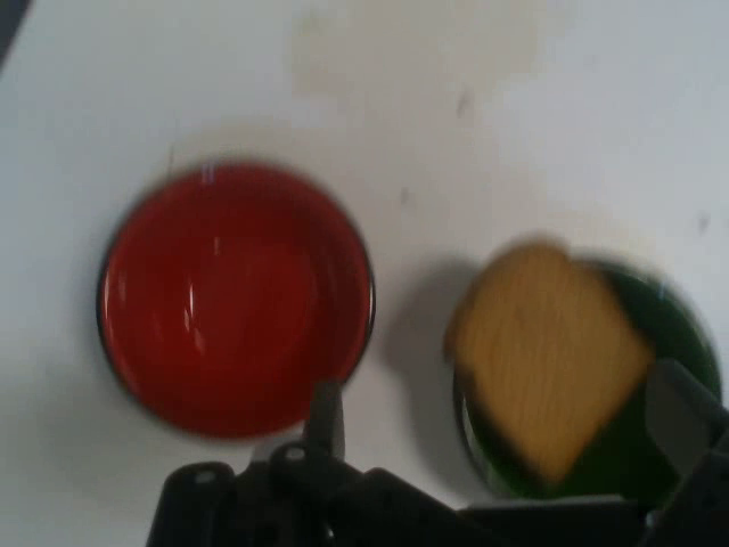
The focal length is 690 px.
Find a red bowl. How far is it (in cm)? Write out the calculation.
Pixel: (236, 295)
Edge pixels: (136, 397), (332, 202)
Size in pixels = √((332 - 136)² + (397 - 202)²) = 276 px
Actual size ≈ 16.4 cm
Depth = focal length · actual size / size in pixels = 690 · 16.4 / 276 = 41.0 cm
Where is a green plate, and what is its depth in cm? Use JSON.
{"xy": [623, 464], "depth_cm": 40.9}
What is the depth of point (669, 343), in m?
0.417
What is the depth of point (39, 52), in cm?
45.7
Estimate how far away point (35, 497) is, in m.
0.431
